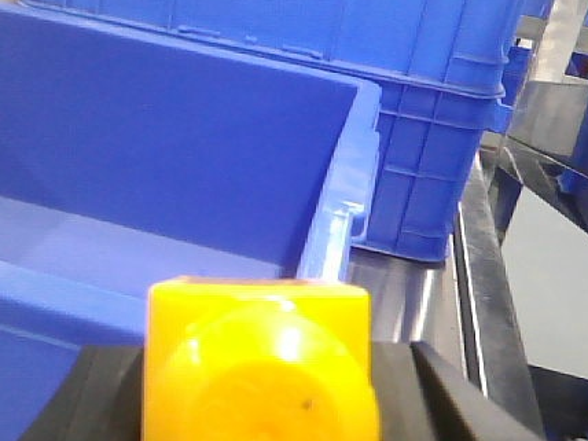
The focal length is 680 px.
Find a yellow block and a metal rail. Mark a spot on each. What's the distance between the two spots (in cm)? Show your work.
Yellow block: at (261, 419), depth ≈ 7.8 cm
Metal rail: at (487, 304), depth ≈ 54.5 cm
Gap across the image ≈ 19.4 cm
Depth gap = 54.5 - 7.8 = 46.7 cm
Distance = √(gap across the image² + depth gap²) = √(19.4² + 46.7²) = 50.6 cm
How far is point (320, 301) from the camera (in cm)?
9.5
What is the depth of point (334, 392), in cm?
7.9
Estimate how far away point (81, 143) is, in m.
0.572
